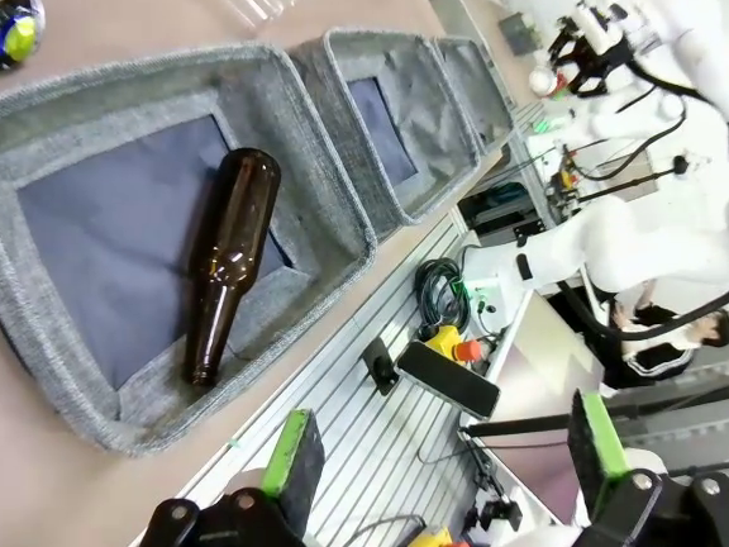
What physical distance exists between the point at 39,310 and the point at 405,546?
2.102 feet

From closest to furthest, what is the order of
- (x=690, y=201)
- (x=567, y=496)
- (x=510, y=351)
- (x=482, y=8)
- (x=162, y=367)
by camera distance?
1. (x=162, y=367)
2. (x=567, y=496)
3. (x=510, y=351)
4. (x=482, y=8)
5. (x=690, y=201)

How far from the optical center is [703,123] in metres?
2.312

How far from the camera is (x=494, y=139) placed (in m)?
0.891

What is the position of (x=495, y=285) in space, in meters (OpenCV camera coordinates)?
(0.280, 0.025, 0.954)

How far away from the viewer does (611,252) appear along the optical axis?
2.547ft

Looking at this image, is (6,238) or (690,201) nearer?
(6,238)

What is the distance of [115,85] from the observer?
0.265m

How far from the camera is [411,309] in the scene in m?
0.844

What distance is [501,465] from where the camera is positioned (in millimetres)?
791

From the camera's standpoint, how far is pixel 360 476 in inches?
24.61

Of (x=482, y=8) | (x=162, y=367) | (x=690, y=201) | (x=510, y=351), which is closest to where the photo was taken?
(x=162, y=367)

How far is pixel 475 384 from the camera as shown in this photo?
0.663 metres

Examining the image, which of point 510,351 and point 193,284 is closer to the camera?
point 193,284

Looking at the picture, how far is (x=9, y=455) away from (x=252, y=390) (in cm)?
20.8

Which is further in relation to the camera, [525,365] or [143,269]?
[525,365]

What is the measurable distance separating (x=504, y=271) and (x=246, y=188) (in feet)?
2.329

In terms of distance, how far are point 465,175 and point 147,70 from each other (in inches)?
17.29

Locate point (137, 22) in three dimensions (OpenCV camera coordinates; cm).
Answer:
(-21.4, -23.9, 35.1)

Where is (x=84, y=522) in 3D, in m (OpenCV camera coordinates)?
(-0.184, 0.161, 0.228)

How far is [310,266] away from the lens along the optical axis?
430 millimetres

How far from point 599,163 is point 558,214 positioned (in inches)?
30.04

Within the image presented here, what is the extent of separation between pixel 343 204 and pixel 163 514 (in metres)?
0.340
